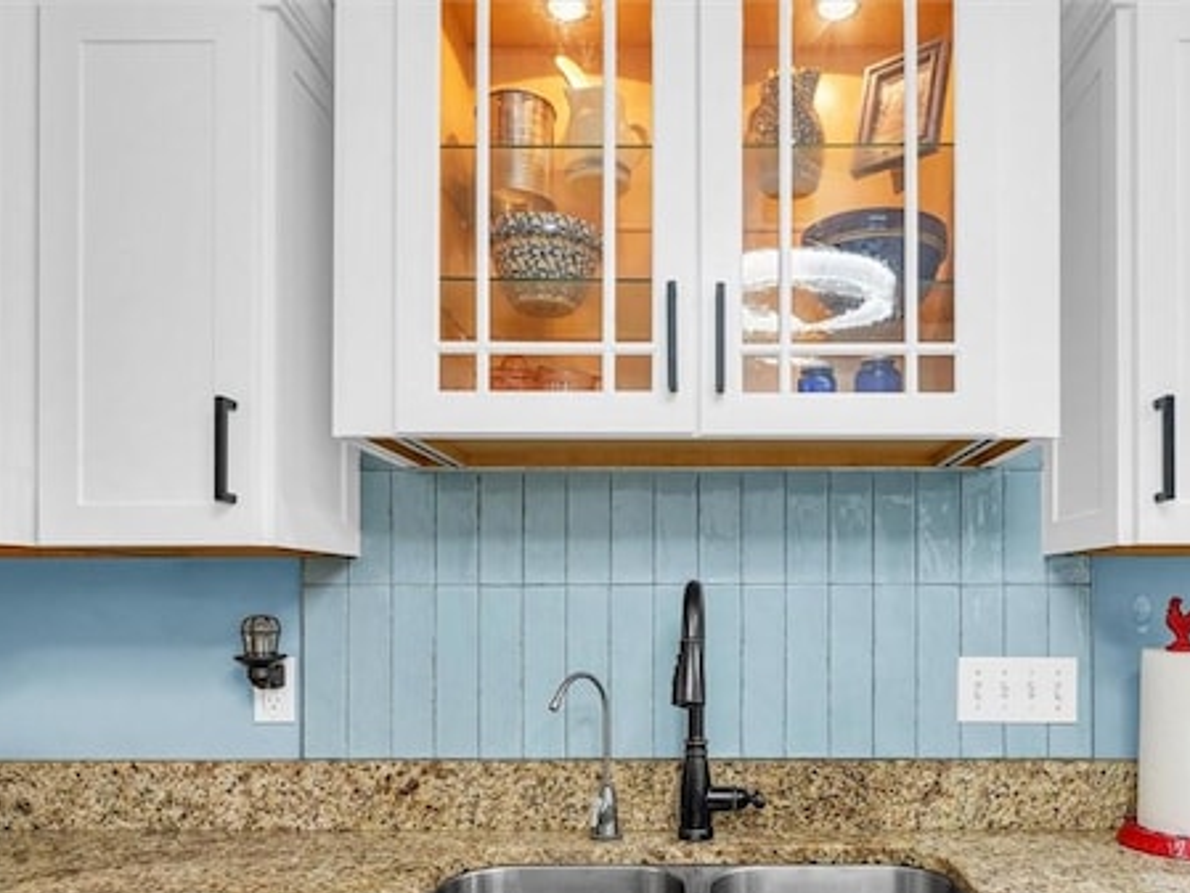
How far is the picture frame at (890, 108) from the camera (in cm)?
141.4
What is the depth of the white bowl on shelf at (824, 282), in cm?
141.2
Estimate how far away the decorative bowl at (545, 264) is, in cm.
141.6
